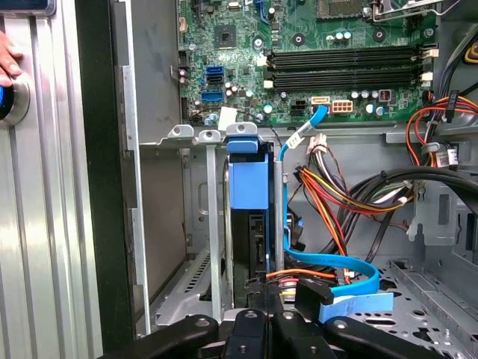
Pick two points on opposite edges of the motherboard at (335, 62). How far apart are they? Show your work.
Actual size ≈ 23.4 cm
Opposite edges: (179, 62), (432, 62)
Apparent size = 432 − 179 = 253 px
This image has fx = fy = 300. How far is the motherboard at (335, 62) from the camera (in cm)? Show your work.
Distance = focal length × actual size / apparent size = 300 × 23.4 / 253 = 27.7 cm
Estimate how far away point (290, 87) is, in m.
0.284
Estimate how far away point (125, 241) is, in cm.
16.0
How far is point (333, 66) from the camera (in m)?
0.279
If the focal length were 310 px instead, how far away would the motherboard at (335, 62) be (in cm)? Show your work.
Distance = focal length × actual size / apparent size = 310 × 23.4 / 253 = 28.7 cm
